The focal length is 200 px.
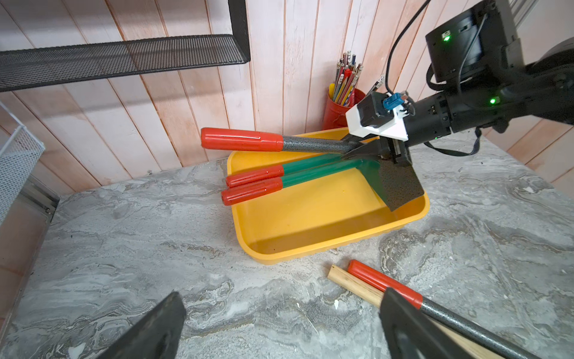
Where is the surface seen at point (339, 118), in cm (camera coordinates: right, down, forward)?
(13.8, -14.4, 48.0)

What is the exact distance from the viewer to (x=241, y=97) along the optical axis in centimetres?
45.3

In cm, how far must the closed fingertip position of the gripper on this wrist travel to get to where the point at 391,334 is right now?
4.8

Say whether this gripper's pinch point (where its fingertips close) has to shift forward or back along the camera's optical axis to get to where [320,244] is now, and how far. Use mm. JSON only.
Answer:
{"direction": "forward", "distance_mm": 217}

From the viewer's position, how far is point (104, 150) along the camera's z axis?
42.7 centimetres

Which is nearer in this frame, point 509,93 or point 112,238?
point 509,93

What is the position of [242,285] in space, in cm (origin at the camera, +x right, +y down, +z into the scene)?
(-6.6, 15.8, 33.5)

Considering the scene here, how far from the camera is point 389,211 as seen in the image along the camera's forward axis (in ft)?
1.382

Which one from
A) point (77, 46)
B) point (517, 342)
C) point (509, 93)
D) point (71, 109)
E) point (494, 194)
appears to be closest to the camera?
point (509, 93)

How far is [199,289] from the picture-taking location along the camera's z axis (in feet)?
1.085

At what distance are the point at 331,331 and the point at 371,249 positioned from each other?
0.152 meters

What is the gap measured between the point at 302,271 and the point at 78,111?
0.488m

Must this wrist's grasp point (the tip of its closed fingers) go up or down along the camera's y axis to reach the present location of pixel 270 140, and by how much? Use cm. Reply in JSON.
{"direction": "up", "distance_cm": 10.4}

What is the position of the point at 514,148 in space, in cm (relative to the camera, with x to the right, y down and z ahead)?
(67.8, -9.7, 58.4)

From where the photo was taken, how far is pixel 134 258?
1.178 feet

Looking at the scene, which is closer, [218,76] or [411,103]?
[411,103]

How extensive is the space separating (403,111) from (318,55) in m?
0.283

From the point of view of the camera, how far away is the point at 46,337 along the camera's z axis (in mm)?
288

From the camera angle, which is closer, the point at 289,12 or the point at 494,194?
the point at 289,12

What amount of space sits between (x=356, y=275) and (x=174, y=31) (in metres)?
0.481

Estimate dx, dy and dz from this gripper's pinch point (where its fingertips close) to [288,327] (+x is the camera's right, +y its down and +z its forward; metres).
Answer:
(0.010, 0.151, 0.207)

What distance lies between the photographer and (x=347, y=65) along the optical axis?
1.326ft

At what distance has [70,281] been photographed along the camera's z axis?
33.4cm

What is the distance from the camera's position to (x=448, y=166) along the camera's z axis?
51.1 centimetres

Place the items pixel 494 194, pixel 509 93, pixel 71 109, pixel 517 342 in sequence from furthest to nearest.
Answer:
pixel 494 194
pixel 71 109
pixel 517 342
pixel 509 93

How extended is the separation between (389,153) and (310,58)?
0.285 m

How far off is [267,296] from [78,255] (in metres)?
0.348
